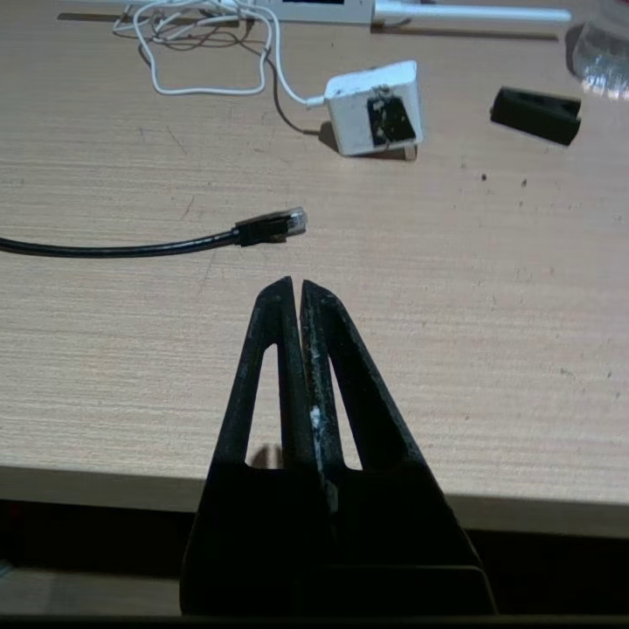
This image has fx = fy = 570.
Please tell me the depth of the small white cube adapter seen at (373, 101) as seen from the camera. 387 mm.
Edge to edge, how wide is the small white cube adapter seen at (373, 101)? 61 mm.
